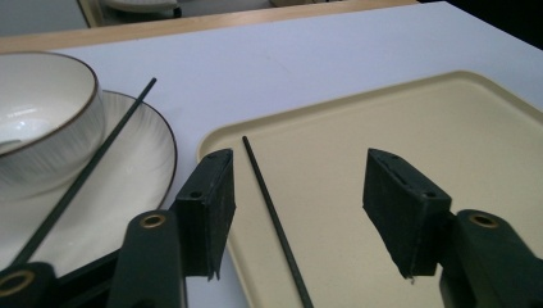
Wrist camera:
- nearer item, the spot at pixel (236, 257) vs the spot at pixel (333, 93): The spot at pixel (236, 257).
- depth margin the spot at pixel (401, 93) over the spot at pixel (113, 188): 0.115 meters.
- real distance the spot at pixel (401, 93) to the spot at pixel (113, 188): 0.314 meters.
